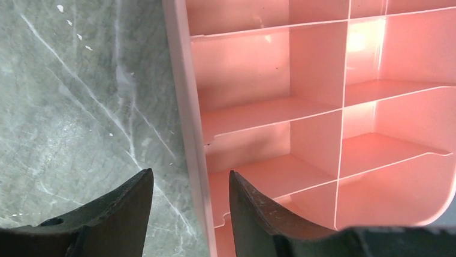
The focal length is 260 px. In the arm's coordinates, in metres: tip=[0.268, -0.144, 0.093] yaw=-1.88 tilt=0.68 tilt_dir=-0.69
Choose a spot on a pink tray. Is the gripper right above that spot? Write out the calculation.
Pink tray: at (315, 80)
Going straight down, the gripper lands at: (166, 141)
Offset right in the image ≈ 0.121 m
Offset up in the image ≈ 0.053 m
Image right, in the arm's axes = (cos(yaw), sin(yaw)) = (cos(-1.88), sin(-1.88)) = (-0.304, -0.953)
Image up, in the arm's axes = (-sin(yaw), cos(yaw)) = (0.953, -0.304)
Move = offset right × image right + offset up × image up = 0.121 × (-0.304, -0.953) + 0.053 × (0.953, -0.304) = (0.014, -0.131) m
New position = tip + move = (0.268, -0.144) + (0.014, -0.131) = (0.282, -0.275) m
Length of the move = √(0.014² + (-0.131)²) = 0.132 m
Lined up (within 0.02 m)? 0.132 ≥ 0.02, so no
